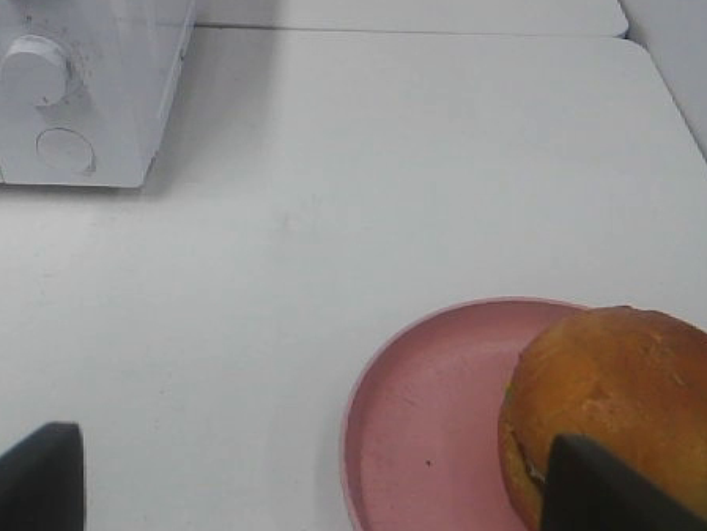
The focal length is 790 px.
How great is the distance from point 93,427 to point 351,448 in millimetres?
136

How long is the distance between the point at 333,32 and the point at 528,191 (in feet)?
0.816

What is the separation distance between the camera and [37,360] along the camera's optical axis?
1.417 ft

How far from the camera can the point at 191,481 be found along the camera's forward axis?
1.261 feet

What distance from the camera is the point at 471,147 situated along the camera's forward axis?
58.3 cm

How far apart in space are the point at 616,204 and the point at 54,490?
1.634ft

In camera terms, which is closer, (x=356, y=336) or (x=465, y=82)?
(x=356, y=336)

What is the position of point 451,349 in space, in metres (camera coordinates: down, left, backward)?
(0.046, -0.054, -0.434)

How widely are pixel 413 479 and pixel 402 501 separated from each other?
1.3 cm

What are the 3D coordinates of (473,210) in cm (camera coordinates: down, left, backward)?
(-3.7, -8.0, -53.3)

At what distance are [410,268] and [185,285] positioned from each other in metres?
0.139

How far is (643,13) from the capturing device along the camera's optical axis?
27.77 inches

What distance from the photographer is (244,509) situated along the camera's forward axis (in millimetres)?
375

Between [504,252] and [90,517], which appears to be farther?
[504,252]

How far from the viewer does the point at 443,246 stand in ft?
1.667

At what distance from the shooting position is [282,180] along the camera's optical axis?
21.57 inches

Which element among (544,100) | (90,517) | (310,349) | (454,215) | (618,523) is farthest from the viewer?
(544,100)

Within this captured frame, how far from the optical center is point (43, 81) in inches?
17.53

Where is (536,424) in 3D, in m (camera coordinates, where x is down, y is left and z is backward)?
(0.065, -0.075, -0.326)

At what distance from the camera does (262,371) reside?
433mm

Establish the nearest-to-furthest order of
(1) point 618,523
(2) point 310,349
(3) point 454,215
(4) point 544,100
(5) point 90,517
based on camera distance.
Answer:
1. (1) point 618,523
2. (5) point 90,517
3. (2) point 310,349
4. (3) point 454,215
5. (4) point 544,100

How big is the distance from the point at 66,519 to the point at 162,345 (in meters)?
0.343
